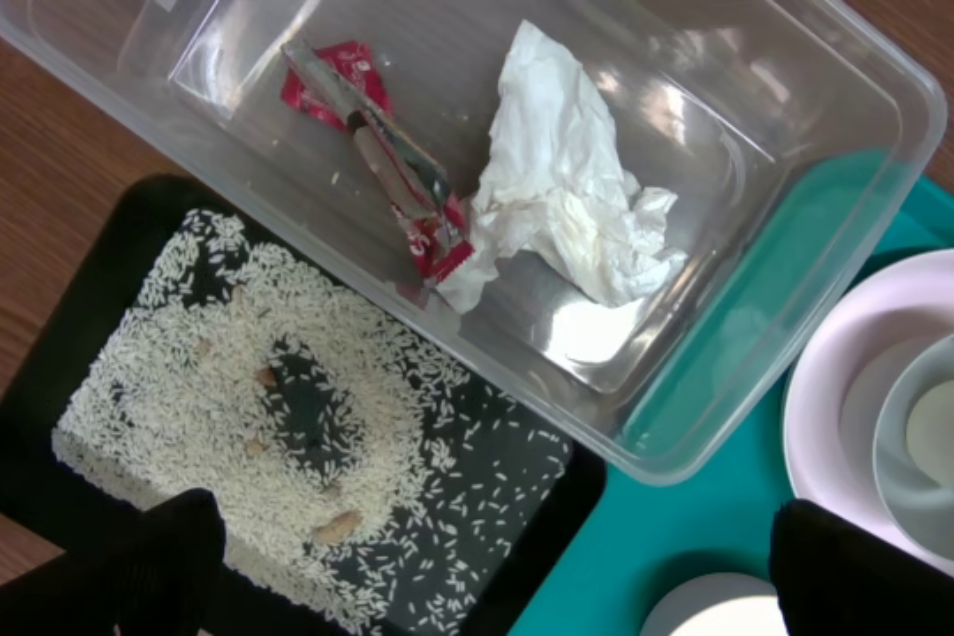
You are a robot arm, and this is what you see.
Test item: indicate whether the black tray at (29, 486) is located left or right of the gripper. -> Left
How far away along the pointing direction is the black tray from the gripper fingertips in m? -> 0.168 meters
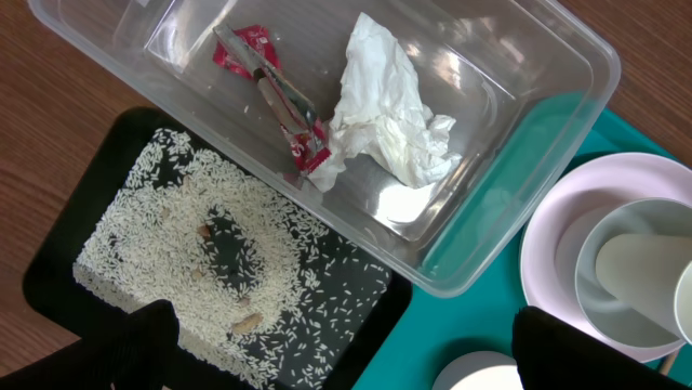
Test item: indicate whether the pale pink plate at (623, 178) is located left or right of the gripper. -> Right
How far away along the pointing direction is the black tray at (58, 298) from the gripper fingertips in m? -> 0.168 meters
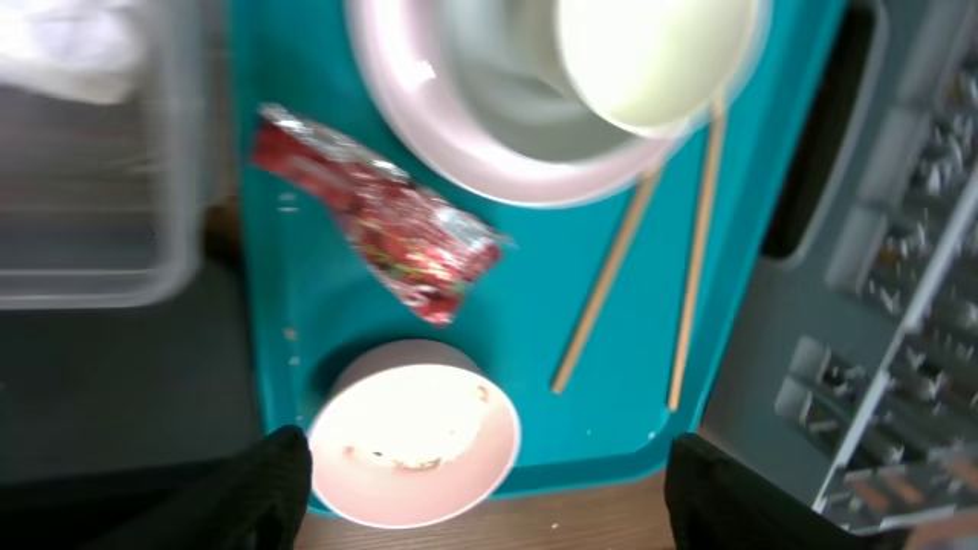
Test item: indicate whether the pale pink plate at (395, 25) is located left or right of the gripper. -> Left
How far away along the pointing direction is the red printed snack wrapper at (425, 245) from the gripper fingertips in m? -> 0.169 meters
